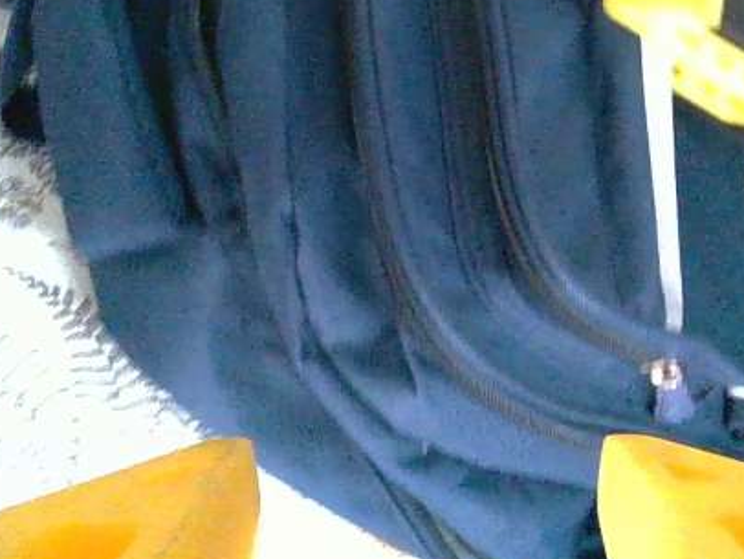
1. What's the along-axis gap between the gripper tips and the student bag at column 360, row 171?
about 4.5 inches
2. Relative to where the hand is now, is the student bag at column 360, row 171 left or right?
left
